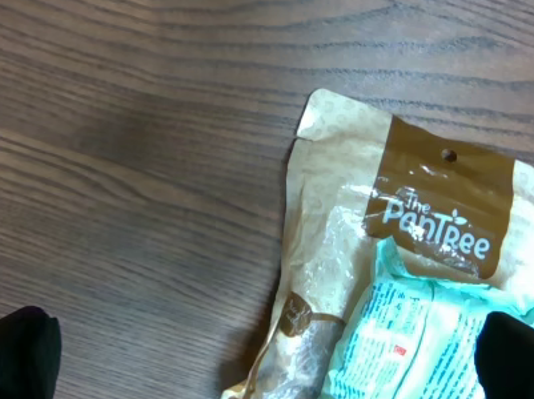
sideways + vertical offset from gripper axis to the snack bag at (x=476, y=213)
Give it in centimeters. It's 10.6 centimeters right and 3.4 centimeters down in the gripper's frame.
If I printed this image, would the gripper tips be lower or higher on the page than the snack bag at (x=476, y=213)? The gripper tips are lower in the image.
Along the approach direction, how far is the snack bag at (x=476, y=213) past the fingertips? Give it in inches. Roughly 4.4 inches ahead of the tips.
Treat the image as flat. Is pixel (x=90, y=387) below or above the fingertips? In the image, pixel (x=90, y=387) is below the fingertips.
